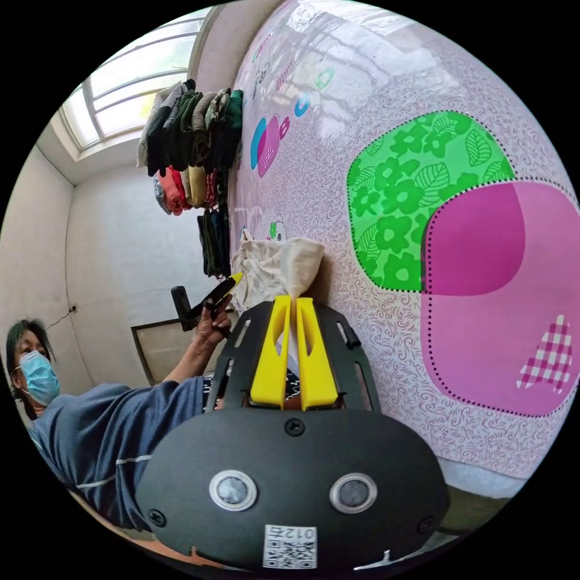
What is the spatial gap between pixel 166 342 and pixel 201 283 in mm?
1144

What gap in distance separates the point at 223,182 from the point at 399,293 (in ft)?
4.178

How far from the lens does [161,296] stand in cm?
211.0

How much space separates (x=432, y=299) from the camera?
0.102 meters

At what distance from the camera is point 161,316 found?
7.003 ft

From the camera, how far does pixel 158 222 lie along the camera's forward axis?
1.928m

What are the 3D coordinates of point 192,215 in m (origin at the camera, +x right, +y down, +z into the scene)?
(-1.531, -1.180, 2.169)

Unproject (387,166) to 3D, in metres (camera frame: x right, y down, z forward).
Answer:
(0.089, -0.118, 0.117)

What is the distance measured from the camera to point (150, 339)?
208.0 cm

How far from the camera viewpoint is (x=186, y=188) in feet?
3.079

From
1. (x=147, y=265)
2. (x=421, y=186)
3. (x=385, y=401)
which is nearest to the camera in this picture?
(x=421, y=186)

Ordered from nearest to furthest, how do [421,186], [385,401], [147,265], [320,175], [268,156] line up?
[421,186], [385,401], [320,175], [268,156], [147,265]

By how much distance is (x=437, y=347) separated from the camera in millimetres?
97

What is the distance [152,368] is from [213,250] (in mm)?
2601

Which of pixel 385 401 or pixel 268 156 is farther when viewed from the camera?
pixel 268 156

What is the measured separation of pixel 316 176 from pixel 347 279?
0.511 ft

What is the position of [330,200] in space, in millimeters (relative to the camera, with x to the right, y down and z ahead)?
(49, -118, 194)

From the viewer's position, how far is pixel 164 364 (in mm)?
2204

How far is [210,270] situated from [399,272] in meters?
1.158

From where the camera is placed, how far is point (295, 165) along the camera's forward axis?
24.8 cm

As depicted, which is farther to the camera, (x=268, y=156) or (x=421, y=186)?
(x=268, y=156)

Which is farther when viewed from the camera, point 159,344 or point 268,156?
point 159,344

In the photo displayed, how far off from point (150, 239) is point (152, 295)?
2.733 feet
